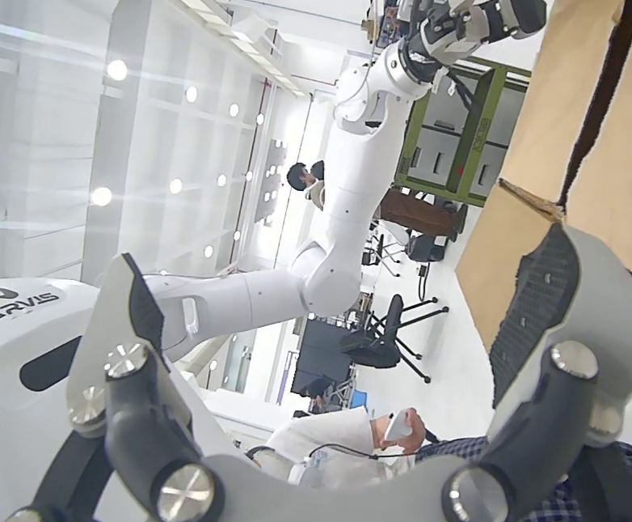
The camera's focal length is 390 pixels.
Relative to the spot at pixel (x=559, y=384), the spot at pixel (x=32, y=392) is further back by 0.219 m.
The distance from the camera to the spot at pixel (x=392, y=439) is 1.042 m.
Along the camera's viewing axis, the spot at pixel (x=483, y=283) is 0.398 m out.
The estimated depth of the spot at pixel (x=260, y=223) from the camera is 7.005 m.
The depth of the spot at pixel (x=548, y=349) is 0.073 m.
From the viewpoint of this photo, the spot at pixel (x=461, y=9) is 0.361 m away.
